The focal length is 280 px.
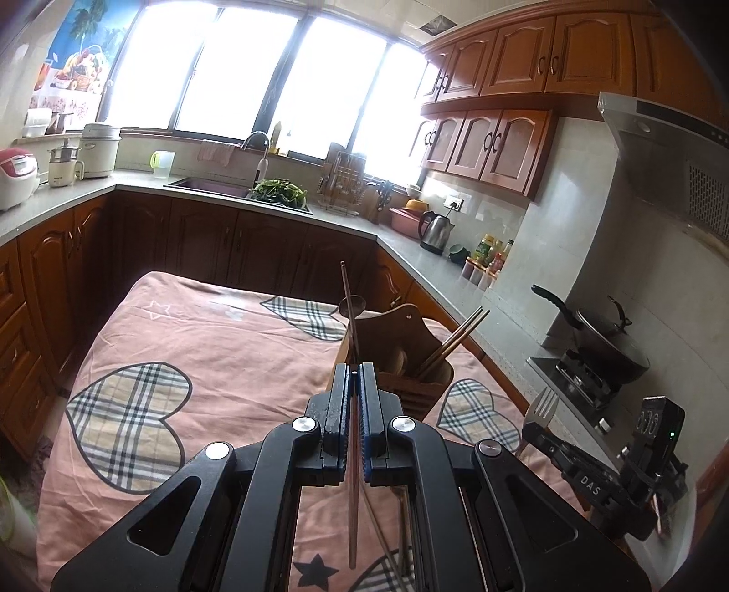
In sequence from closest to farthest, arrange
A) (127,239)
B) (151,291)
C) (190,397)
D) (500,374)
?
1. (190,397)
2. (151,291)
3. (500,374)
4. (127,239)

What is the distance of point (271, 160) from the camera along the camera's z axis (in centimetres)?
159.1

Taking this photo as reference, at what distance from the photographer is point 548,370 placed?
2.020 feet

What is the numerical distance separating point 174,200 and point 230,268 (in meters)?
0.464

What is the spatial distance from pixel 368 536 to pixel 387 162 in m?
2.209

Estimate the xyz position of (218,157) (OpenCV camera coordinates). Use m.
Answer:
(-0.840, -0.892, 1.477)

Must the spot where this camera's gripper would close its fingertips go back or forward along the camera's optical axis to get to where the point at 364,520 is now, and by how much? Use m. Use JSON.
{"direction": "forward", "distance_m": 0.117}

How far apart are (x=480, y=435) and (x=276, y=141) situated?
6.030ft

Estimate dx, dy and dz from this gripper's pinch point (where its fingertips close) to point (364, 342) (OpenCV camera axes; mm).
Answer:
(18, 24, 245)

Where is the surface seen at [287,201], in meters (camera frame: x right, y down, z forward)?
(-0.342, -0.523, 1.427)

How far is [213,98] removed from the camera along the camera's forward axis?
1.431 meters

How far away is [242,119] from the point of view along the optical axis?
1.576 metres

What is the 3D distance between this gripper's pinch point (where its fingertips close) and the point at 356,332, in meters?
0.242

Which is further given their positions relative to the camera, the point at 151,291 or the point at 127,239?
the point at 127,239

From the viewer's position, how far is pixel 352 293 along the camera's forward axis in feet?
5.152

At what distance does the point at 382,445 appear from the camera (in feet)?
0.237

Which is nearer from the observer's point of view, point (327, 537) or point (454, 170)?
point (327, 537)

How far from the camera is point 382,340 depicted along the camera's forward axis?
378 mm

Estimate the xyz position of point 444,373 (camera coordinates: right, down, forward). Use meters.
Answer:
(0.126, 0.101, 0.357)

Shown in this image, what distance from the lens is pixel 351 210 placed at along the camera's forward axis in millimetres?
1741

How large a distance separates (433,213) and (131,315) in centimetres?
155.0

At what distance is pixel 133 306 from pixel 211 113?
179.7cm

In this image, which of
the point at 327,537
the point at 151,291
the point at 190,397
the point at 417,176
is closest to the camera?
the point at 327,537

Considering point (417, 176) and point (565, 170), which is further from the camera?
point (417, 176)

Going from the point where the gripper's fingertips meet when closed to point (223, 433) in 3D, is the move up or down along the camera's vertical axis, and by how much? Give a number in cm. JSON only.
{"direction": "down", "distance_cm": 13.0}

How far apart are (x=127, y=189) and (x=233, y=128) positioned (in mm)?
945

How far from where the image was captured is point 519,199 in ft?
3.533
